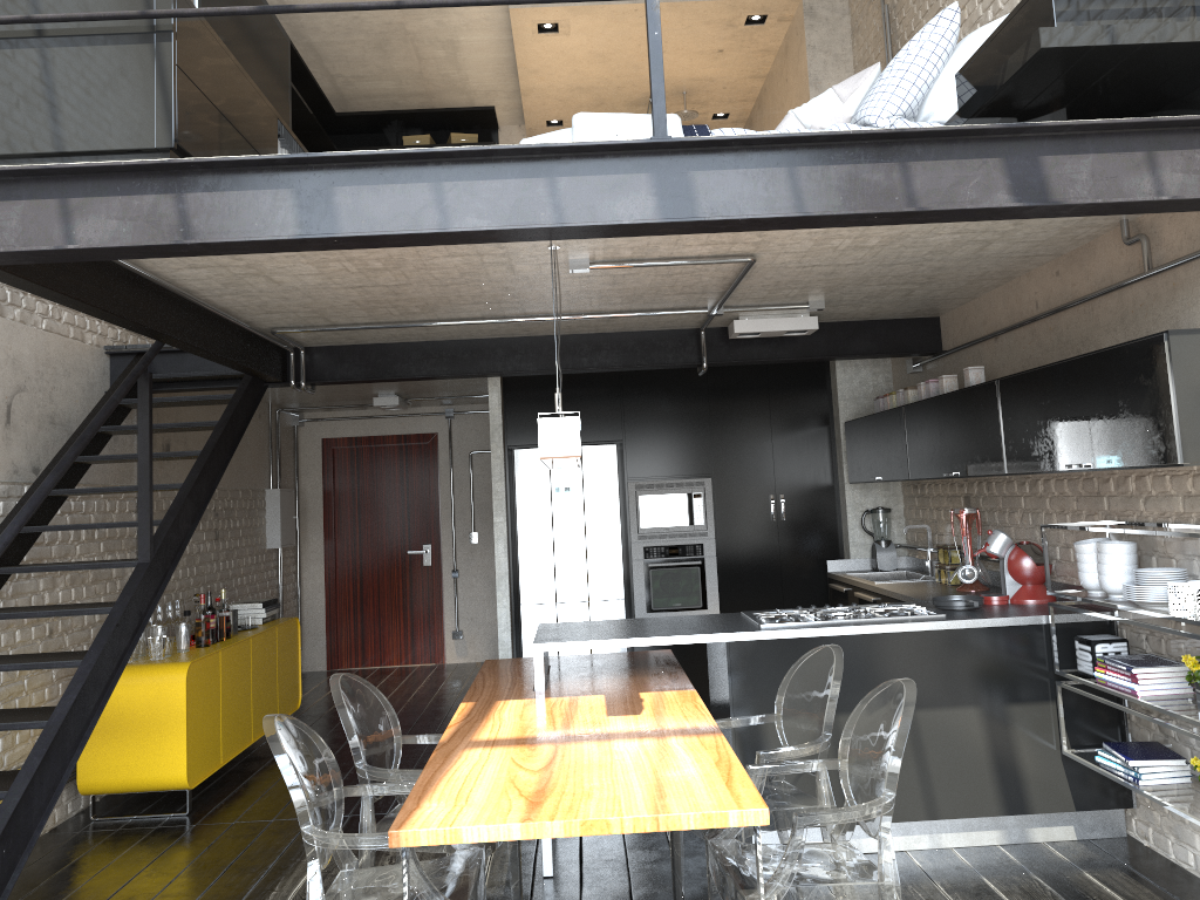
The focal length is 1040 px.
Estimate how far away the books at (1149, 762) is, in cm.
384.8
